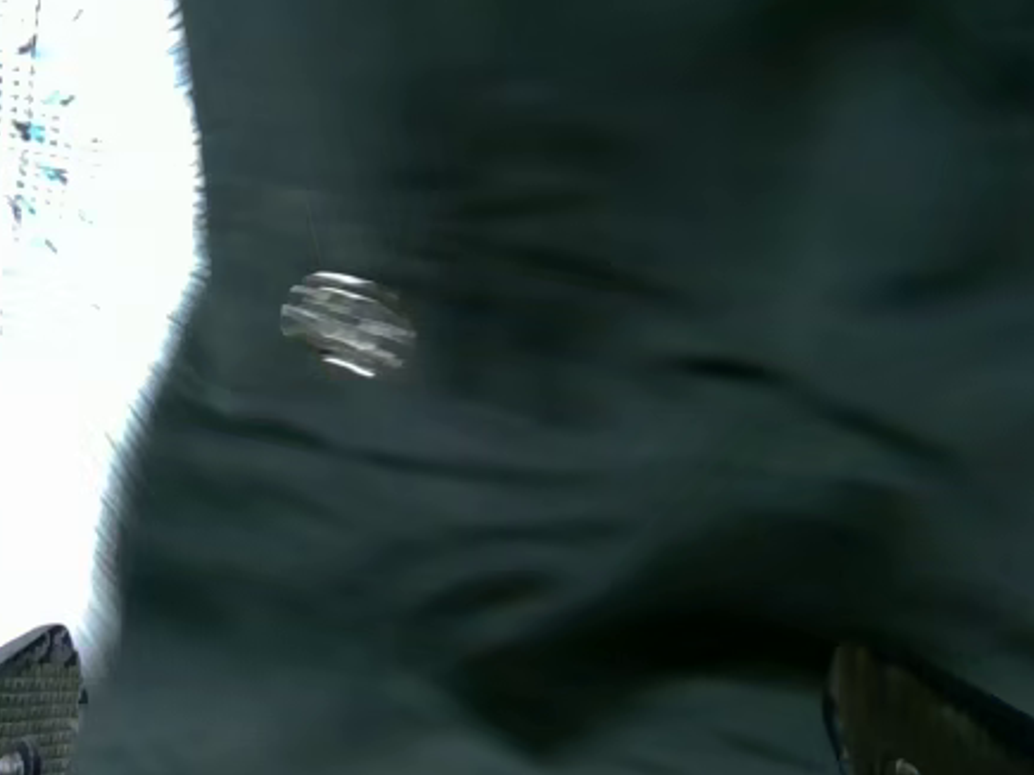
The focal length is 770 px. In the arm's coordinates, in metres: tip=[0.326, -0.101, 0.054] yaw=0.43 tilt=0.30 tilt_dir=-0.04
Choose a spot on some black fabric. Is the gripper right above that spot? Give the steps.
Black fabric: at (778, 212)
Spot straight below the gripper: (367, 390)
Error right in the picture: about 0.077 m
Error up in the picture: about 0.029 m
Picture right, in the arm's axes = (cos(yaw), sin(yaw)) = (cos(0.43), sin(0.43)) = (0.909, 0.417)
Picture up, in the arm's axes = (-sin(yaw), cos(yaw)) = (-0.417, 0.909)
Move = error right * picture right + error up * picture up = 0.077 * (0.909, 0.417) + 0.029 * (-0.417, 0.909) = (0.058, 0.058) m
Goal = tip + move = (0.326, -0.101) + (0.058, 0.058) = (0.384, -0.043) m
Distance to move = sqrt(0.058^2 + 0.058^2) = 0.082 m
Lined up (within 0.02 m)? 0.082 >= 0.02, so no
